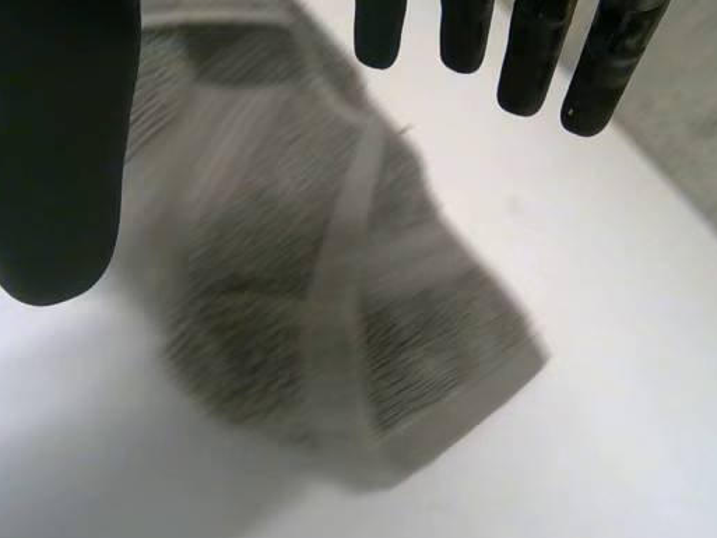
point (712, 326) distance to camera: 19.7 in.
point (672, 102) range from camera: 23.6 in.
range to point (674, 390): 17.1 in.
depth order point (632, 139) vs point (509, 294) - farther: Point (632, 139).
